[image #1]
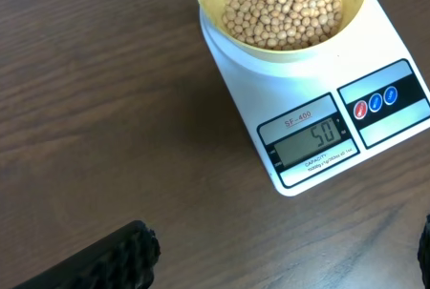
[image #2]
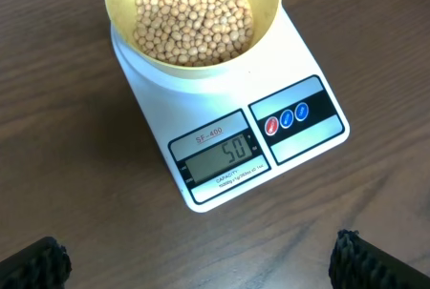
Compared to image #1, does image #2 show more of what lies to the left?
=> no
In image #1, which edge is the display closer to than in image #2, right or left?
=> right
